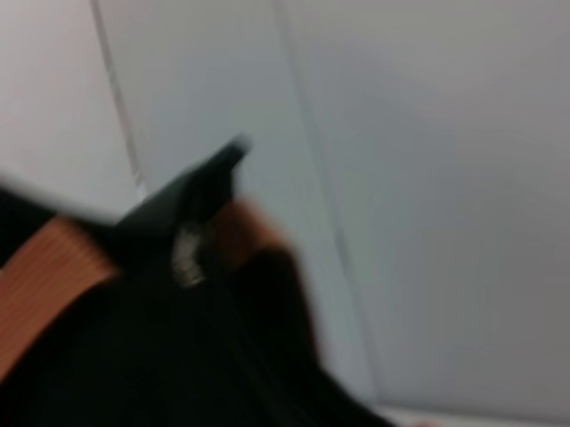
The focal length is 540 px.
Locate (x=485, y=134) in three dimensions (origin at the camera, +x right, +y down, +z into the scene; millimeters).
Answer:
(160, -66, 447)

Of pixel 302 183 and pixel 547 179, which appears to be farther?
pixel 302 183

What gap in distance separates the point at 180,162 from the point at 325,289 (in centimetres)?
32.6

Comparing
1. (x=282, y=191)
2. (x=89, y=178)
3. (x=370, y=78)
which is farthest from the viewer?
(x=89, y=178)

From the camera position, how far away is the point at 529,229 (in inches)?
17.19

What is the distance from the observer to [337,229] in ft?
2.017

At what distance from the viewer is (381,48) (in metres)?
0.511

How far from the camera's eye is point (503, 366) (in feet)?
1.593

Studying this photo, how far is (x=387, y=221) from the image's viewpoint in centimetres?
55.3

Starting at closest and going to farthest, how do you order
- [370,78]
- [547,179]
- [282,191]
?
[547,179]
[370,78]
[282,191]

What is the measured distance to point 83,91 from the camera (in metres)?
0.886

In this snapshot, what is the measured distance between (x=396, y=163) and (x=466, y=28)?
13.8 cm

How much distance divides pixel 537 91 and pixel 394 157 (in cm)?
15.0

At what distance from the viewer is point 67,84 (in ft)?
2.855

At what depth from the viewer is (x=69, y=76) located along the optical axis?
87.4cm

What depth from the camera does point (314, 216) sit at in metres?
0.646

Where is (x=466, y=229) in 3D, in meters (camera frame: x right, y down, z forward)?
(0.156, 0.014, 0.482)

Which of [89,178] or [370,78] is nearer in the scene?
[370,78]

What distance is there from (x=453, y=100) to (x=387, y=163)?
0.097 metres

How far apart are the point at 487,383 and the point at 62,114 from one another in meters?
0.720

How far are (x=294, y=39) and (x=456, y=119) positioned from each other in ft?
0.755

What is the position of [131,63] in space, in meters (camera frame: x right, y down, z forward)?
(-0.259, -0.246, 0.883)

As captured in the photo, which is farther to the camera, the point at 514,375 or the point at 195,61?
the point at 195,61
